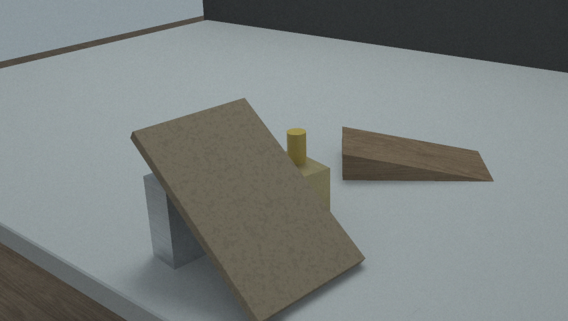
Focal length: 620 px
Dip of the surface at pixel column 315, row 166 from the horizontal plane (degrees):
0
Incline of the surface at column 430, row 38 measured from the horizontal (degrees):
90
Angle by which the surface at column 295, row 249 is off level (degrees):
36
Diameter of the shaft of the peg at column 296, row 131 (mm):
21
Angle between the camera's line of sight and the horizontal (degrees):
24
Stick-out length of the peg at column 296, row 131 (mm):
35
